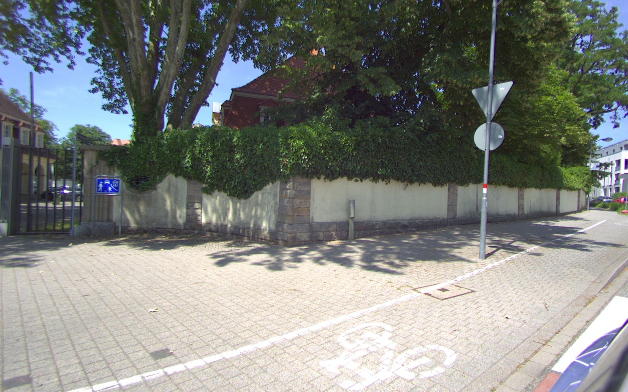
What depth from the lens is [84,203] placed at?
11.0 metres

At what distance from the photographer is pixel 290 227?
8469 millimetres

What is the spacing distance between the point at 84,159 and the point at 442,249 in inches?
442

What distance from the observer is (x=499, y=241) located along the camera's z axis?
9.02 meters

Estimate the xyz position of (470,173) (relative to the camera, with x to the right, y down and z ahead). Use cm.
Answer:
(576, -80, 1240)

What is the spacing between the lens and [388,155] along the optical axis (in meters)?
9.89

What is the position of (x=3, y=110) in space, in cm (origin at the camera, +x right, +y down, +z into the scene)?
(-2758, -734, 2992)

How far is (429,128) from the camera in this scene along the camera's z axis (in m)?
11.5

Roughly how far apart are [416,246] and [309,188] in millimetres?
3027

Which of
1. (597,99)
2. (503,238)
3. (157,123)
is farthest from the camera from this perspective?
(597,99)

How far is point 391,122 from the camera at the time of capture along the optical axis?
12.0m

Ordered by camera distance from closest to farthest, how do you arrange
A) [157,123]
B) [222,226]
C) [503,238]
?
[503,238], [222,226], [157,123]

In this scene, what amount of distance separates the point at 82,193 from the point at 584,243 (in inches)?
580

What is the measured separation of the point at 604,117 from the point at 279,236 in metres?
34.7

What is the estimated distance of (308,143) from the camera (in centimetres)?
859

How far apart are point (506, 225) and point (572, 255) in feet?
17.3

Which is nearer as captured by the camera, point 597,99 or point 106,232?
point 106,232

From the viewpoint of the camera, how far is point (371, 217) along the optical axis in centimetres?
1003

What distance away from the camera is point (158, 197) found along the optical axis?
1126cm

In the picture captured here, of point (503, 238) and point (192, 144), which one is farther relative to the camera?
point (192, 144)

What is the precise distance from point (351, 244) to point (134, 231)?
742 centimetres

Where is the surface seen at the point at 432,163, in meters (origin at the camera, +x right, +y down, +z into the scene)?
(3.86, -1.04, 11.01)
